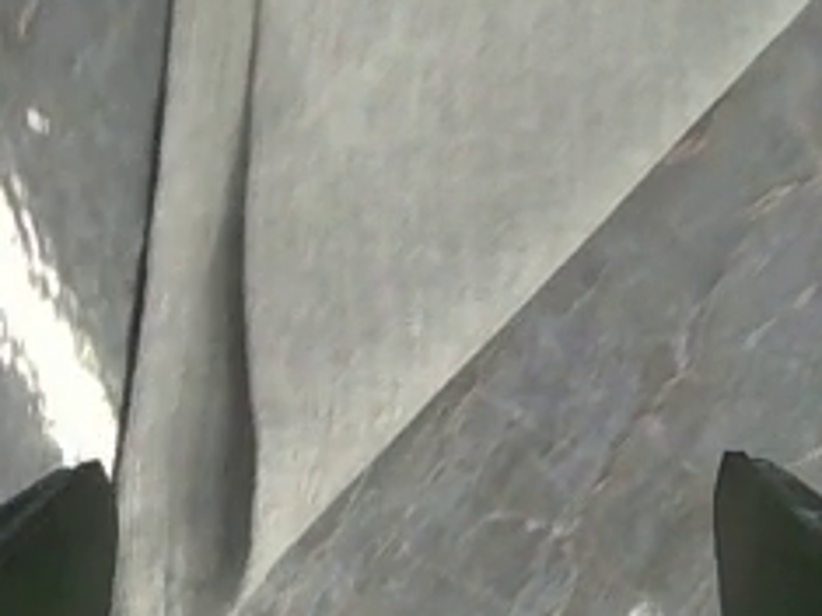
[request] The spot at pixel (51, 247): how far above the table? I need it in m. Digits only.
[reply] 0.000
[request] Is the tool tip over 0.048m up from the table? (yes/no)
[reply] yes
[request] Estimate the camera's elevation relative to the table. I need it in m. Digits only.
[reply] 0.243
